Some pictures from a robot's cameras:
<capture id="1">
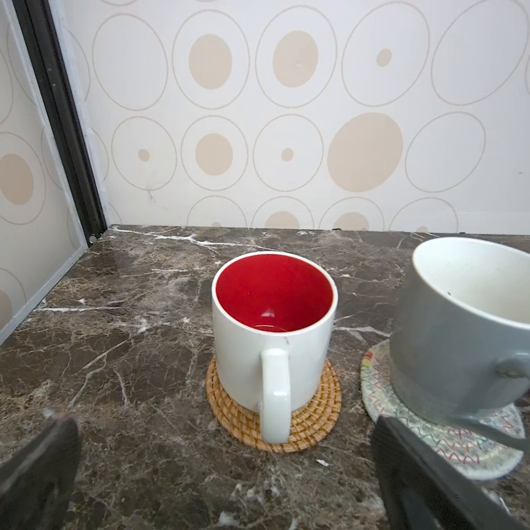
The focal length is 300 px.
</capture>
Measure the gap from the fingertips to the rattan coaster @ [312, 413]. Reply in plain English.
The distance separating the rattan coaster @ [312, 413] from the fingertips is 14.7 cm.
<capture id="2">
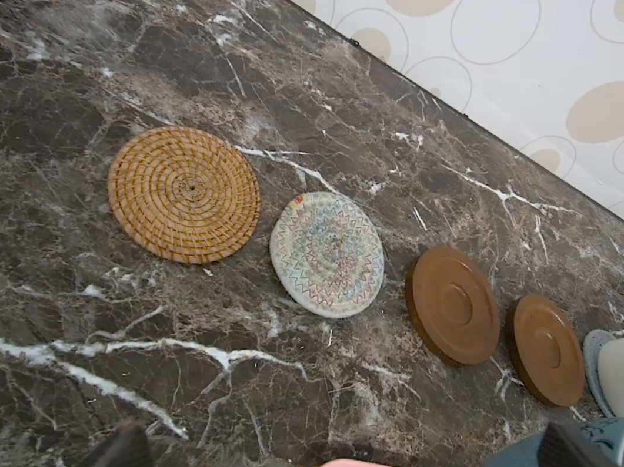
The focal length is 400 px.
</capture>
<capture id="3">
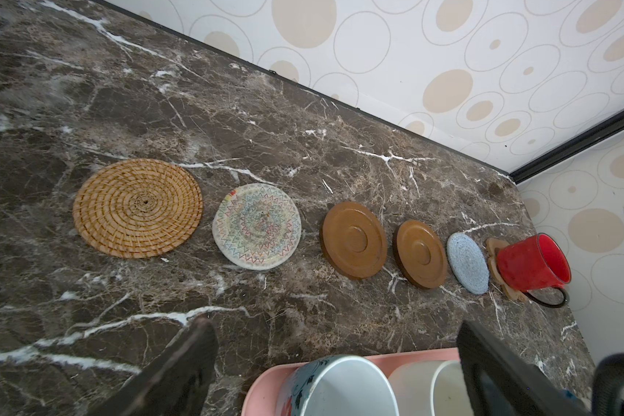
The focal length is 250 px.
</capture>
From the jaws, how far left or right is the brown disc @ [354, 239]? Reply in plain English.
Taken left-right from the claw, the brown disc @ [354, 239] is located 2.7 cm right.
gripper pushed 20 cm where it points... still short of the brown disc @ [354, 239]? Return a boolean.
true
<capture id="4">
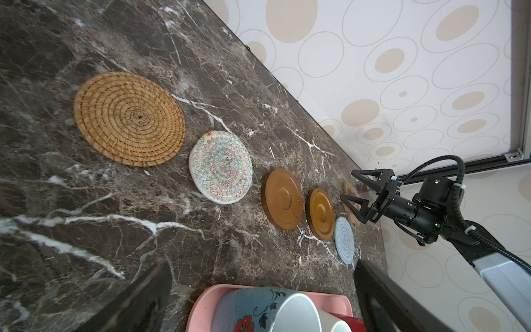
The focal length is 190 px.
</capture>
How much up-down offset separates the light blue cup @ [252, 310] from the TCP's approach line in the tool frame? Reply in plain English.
The end-effector-frame vertical offset from the gripper line to the light blue cup @ [252, 310] comes out to 10.1 cm down.
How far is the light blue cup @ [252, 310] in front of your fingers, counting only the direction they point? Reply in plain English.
Only counting the approach direction, the light blue cup @ [252, 310] is forward of the fingertip plane by 3.7 cm.
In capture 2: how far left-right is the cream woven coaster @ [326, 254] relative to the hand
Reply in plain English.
The arm's lateral step to align the jaws with the cream woven coaster @ [326, 254] is 1.2 cm left.
